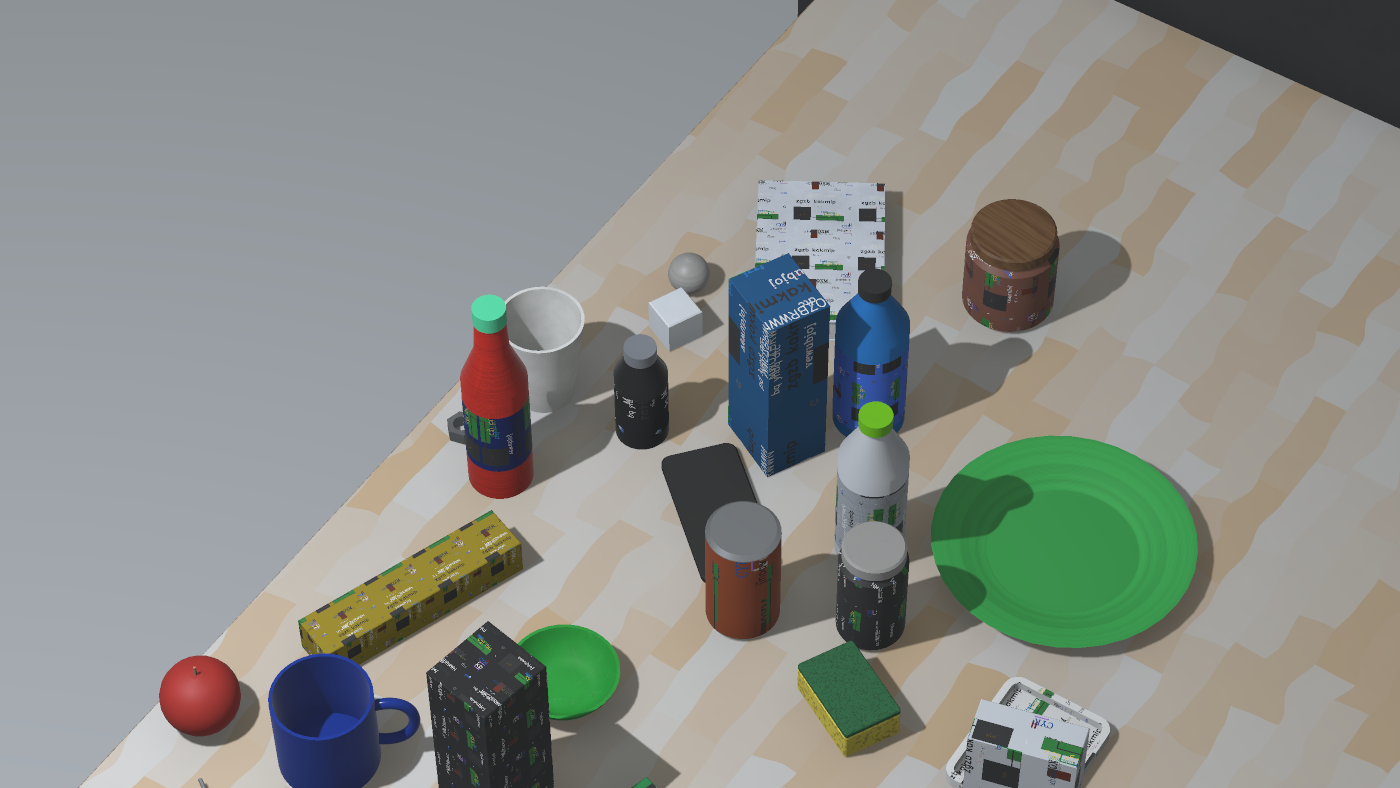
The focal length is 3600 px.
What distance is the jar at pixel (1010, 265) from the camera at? It's roughly 3.32m from the lens.
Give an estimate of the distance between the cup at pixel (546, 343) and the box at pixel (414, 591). Looks like 0.31m.
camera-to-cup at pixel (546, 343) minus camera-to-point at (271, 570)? Just about -0.90m.
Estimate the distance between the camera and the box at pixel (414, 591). 3.16m.
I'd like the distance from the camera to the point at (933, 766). Its depth is about 3.08m.
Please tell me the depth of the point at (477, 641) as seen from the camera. It's about 2.93m away.
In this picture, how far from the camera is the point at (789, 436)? Approximately 3.26m.
